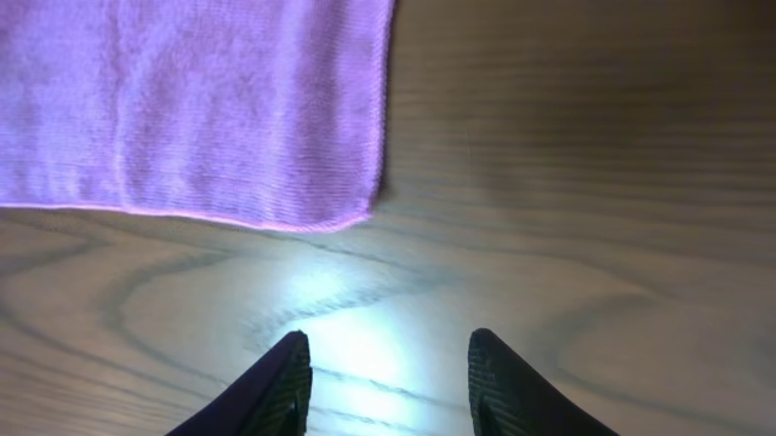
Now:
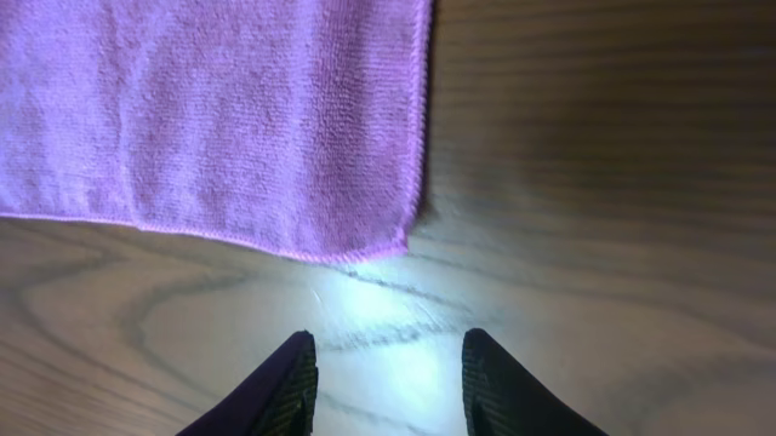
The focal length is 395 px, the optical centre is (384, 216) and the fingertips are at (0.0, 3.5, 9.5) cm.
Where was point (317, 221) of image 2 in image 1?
[295, 195]
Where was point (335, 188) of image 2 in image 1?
[311, 168]
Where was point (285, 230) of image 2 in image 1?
[267, 206]
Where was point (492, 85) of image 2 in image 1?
[438, 87]
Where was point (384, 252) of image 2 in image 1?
[353, 221]
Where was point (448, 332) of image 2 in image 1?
[404, 293]
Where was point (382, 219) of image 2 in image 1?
[350, 195]
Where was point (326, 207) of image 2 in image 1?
[303, 184]
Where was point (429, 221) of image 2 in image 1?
[388, 197]
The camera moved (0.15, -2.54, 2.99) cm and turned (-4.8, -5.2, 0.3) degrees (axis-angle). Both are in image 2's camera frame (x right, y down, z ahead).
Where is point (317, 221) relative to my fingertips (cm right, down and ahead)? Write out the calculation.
Same point in image 1: (295, 195)
Lens distortion: small
With the camera's turn undone = (295, 195) rotated by (4.8, 5.2, -0.3) degrees = (331, 163)
Parallax in y = 163 − 221 = -58 px
Pixels from centre = 163 − 216 = -53 px
Depth = (focal length × move down − pixels from centre × move ahead) ÷ parallax = (395 × (-2.54) − (-53) × 2.99) ÷ (-58) = (-1003.3 − (-158.47)) ÷ (-58) = -844.83 ÷ (-58) = 14.6 cm
Right of the camera = (x − centre x) × depth ÷ focal length = (317 − 384) × 14.6 ÷ 395 = -2.5 cm
Down from the camera = (y − centre y) × depth ÷ focal length = (221 − 216) × 14.6 ÷ 395 = 0.2 cm
Offset = (right, down, depth) − fingertips = (-2.5, 0.2, 14.6) − (0.0, 3.5, 9.5) = (-2.5, -3.3, 5.1) cm
If I closed now, would that point be between the fingertips? no
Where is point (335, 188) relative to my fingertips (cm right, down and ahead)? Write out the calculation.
Same point in image 1: (311, 168)
Lens distortion: small
With the camera's turn undone = (311, 168) rotated by (4.8, 5.2, -0.3) degrees = (347, 135)
Parallax in y = 135 − 188 = -53 px
Pixels from centre = 135 − 216 = -81 px
Depth = (focal length × move down − pixels from centre × move ahead) ÷ parallax = (395 × (-2.54) − (-81) × 2.99) ÷ (-53) = (-1003.3 − (-242.19)) ÷ (-53) = -761.11 ÷ (-53) = 14.4 cm
Right of the camera = (x − centre x) × depth ÷ focal length = (335 − 384) × 14.4 ÷ 395 = -1.8 cm
Down from the camera = (y − centre y) × depth ÷ focal length = (188 − 216) × 14.4 ÷ 395 = -1.0 cm
Offset = (right, down, depth) − fingertips = (-1.8, -1.0, 14.4) − (0.0, 3.5, 9.5) = (-1.8, -4.5, 4.9) cm
If I closed now, would that point be between the fingertips? no
